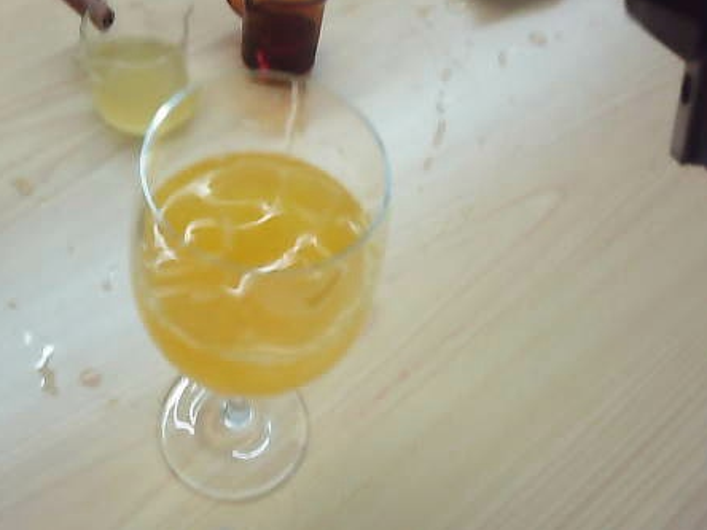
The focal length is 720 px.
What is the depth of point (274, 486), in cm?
34.4
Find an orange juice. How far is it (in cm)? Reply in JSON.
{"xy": [250, 280], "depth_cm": 18.9}
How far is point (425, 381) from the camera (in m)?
0.377
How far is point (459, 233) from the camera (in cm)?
42.4
